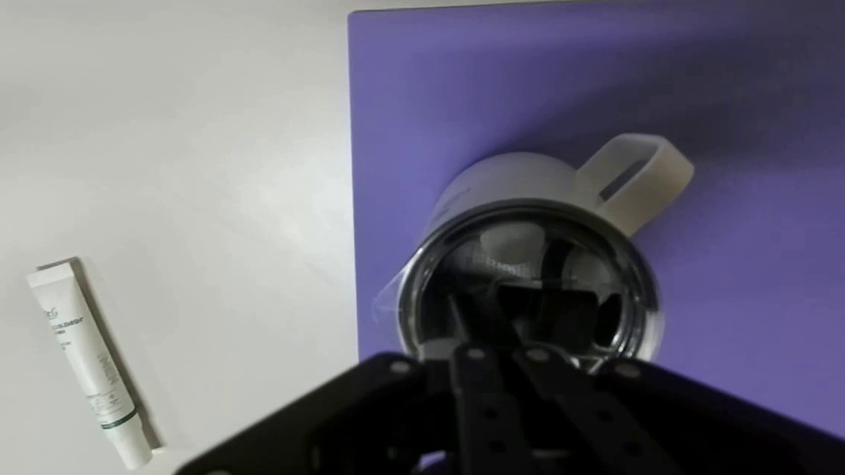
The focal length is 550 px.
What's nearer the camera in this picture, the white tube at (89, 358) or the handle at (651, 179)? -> The handle
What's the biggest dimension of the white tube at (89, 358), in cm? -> 14.1 centimetres
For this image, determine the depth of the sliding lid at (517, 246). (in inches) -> 7.1 inches
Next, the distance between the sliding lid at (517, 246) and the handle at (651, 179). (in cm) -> 4.6 centimetres
